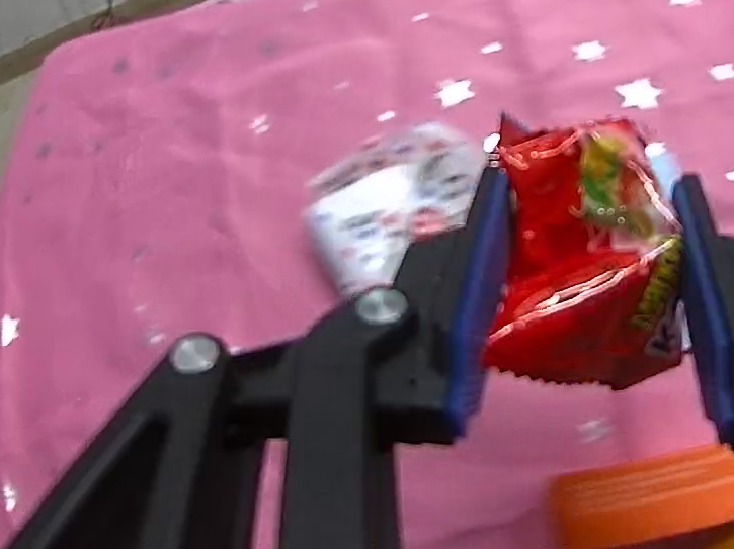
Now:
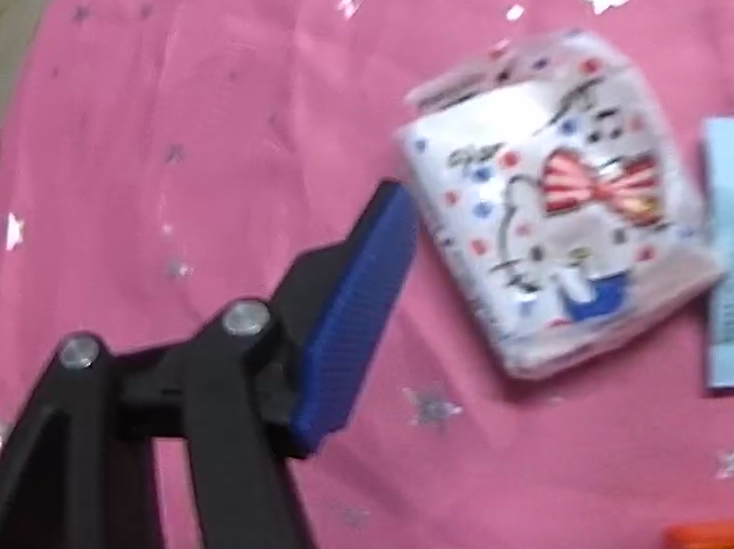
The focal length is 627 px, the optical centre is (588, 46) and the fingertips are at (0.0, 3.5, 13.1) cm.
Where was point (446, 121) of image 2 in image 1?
[338, 200]
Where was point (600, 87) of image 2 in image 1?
[447, 159]
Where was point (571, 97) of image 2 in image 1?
[426, 170]
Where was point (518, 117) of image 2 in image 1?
[391, 190]
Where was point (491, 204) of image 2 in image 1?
[374, 254]
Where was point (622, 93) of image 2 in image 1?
[463, 161]
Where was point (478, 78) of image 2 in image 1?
[357, 166]
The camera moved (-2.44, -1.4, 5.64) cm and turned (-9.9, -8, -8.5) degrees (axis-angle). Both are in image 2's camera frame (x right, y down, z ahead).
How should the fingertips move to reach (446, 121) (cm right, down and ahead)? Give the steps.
In image 1: (338, 200)
Lens distortion: too large to triangulate
Estimated depth ≈ 16.0 cm
Right of the camera = (x − centre x) × depth ÷ focal length = (446 − 588) × 16.0 ÷ 627 = -3.6 cm
Down from the camera = (y − centre y) × depth ÷ focal length = (121 − 46) × 16.0 ÷ 627 = 1.9 cm
From the fingertips = (right, down, depth) − fingertips = (-3.6, 1.9, 16.0) − (0.0, 3.5, 13.1) = (-3.6, -1.6, 2.9) cm
Would the fingertips close on that exact spot? no
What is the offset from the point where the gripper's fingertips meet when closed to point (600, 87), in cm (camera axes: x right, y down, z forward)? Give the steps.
In image 1: (447, 159)
Lens distortion: too large to triangulate
Estimated depth ≈ 16.0 cm
Right of the camera = (x − centre x) × depth ÷ focal length = (600 − 588) × 16.0 ÷ 627 = 0.3 cm
Down from the camera = (y − centre y) × depth ÷ focal length = (87 − 46) × 16.0 ÷ 627 = 1.0 cm
From the fingertips = (right, down, depth) − fingertips = (0.3, 1.0, 16.0) − (0.0, 3.5, 13.1) = (0.3, -2.5, 2.9) cm
Would the fingertips close on that exact spot? no
